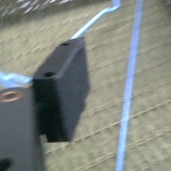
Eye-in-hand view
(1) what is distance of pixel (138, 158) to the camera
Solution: Close to 21 centimeters.
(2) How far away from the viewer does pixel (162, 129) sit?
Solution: Depth: 22 centimeters.
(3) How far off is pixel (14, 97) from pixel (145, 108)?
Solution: I'd say 18 centimeters.
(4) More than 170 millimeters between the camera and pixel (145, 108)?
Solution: Yes
